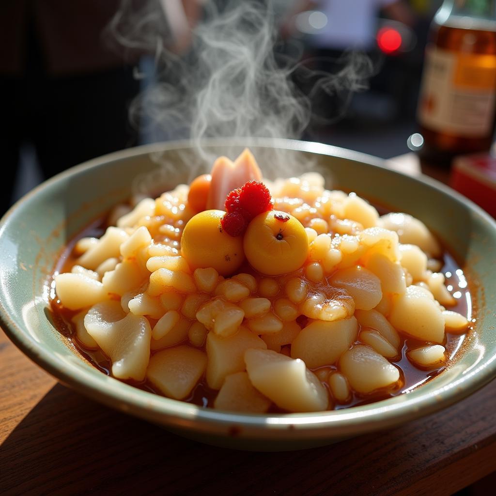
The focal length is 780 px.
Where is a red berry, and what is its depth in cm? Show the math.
Location: (255, 198)
Edge pixels: (248, 181), (261, 212)
Size in pixels = sqrt((261 - 248)^2 + (212 - 181)^2) = 34 px
Physical size ≈ 1.5 cm
Distance from the camera = focal length * physical size / size in pixels = 780 * 1.5 / 34 = 34.4 cm
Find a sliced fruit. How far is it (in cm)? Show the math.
Location: (121, 338)
Edge pixels: (98, 304), (144, 377)
Size in pixels = sqrt((144 - 98)^2 + (377 - 304)^2) = 86 px
Physical size ≈ 3.6 cm
Distance from the camera = focal length * physical size / size in pixels = 780 * 3.6 / 86 = 32.7 cm
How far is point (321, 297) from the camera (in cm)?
33.2
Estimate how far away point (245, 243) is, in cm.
33.6
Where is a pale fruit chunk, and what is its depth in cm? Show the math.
Location: (285, 381)
Edge pixels: (244, 354), (327, 407)
Size in pixels = sqrt((327 - 244)^2 + (407 - 354)^2) = 98 px
Physical size ≈ 3.8 cm
Distance from the camera = focal length * physical size / size in pixels = 780 * 3.8 / 98 = 30.2 cm
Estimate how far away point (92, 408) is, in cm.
33.0
